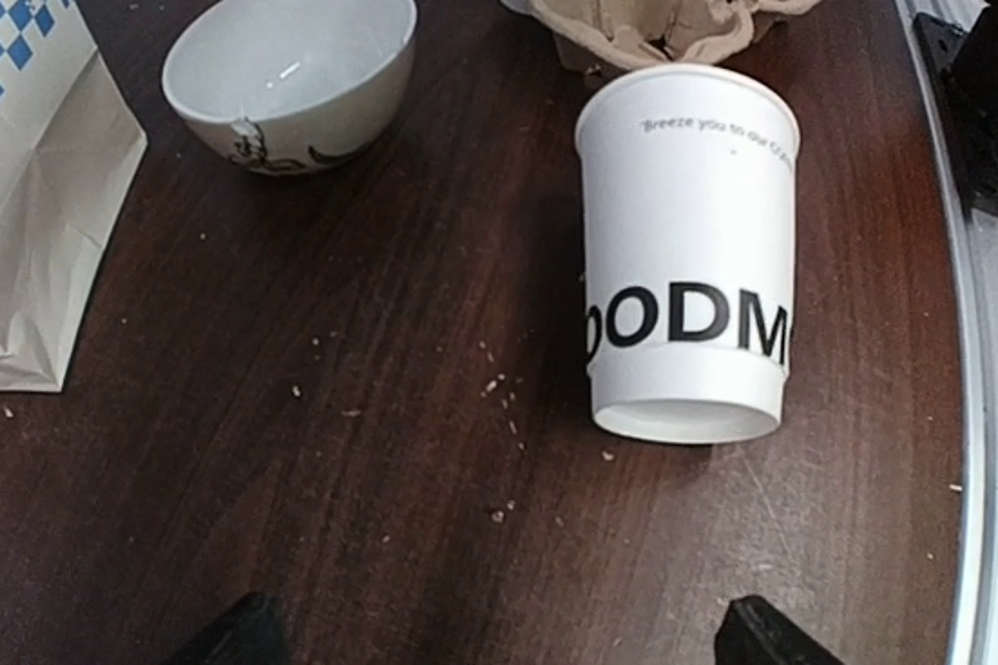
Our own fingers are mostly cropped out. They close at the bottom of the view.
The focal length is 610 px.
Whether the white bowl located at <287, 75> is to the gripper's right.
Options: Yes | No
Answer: No
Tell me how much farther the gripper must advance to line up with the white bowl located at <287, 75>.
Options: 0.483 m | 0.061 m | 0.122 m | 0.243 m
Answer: 0.243 m
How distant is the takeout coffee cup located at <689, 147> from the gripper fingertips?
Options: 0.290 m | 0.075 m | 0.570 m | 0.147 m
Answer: 0.147 m
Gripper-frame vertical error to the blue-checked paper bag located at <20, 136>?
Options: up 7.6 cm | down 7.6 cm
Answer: up 7.6 cm
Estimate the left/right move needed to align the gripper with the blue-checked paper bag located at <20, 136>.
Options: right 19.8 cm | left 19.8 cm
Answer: left 19.8 cm
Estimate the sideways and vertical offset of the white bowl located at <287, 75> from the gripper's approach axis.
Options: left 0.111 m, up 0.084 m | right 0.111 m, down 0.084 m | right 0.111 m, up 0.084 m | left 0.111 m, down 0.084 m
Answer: left 0.111 m, up 0.084 m
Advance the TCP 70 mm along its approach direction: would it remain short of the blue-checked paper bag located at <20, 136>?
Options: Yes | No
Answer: Yes
